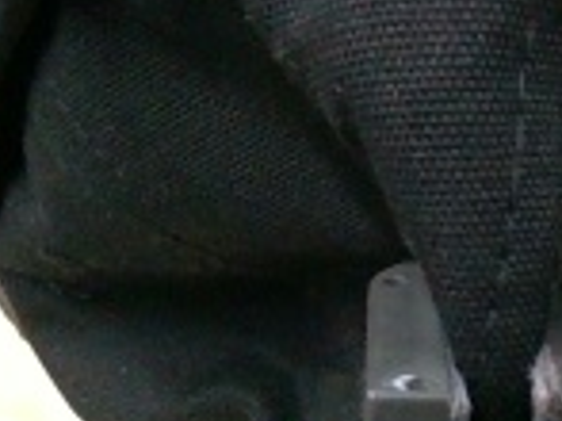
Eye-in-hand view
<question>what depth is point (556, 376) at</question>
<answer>~2.9 in</answer>
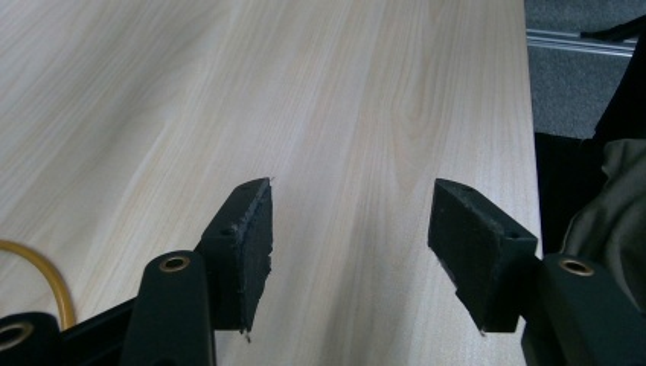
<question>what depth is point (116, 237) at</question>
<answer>~7.2 in</answer>
